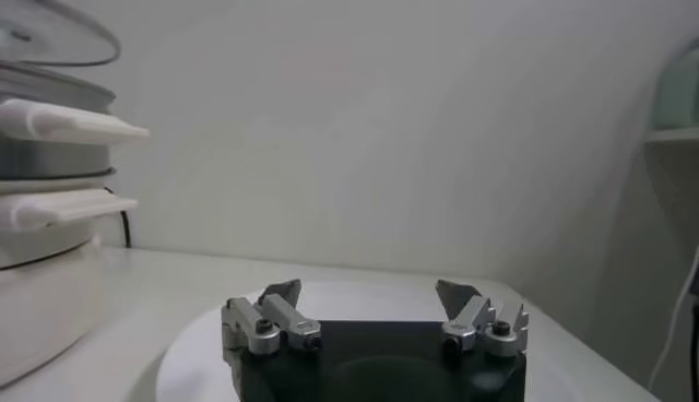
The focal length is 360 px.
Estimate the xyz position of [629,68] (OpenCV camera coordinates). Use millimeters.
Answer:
(434, -211, 557)

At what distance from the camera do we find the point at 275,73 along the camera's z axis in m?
0.557

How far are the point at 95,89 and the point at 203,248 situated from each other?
0.345 m

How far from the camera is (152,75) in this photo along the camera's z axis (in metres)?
0.556

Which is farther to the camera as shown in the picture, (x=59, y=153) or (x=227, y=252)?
(x=227, y=252)

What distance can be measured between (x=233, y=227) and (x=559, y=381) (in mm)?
483

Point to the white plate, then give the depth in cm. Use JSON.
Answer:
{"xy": [196, 351], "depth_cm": 28.2}

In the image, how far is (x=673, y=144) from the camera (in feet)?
1.898

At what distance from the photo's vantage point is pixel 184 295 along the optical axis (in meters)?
0.430

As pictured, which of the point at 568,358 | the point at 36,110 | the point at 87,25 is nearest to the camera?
the point at 36,110

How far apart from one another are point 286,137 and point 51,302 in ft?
1.210

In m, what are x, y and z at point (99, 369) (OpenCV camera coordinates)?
(-0.200, 0.132, 0.280)

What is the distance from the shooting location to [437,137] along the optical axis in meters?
0.570

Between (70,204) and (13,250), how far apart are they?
0.046 metres

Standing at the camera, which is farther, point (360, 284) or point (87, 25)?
point (87, 25)

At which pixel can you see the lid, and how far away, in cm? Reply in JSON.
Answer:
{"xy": [55, 33], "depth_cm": 54.6}

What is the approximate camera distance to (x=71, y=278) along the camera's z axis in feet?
0.960

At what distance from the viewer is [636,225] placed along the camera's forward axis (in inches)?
23.64

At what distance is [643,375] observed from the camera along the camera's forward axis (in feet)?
2.124
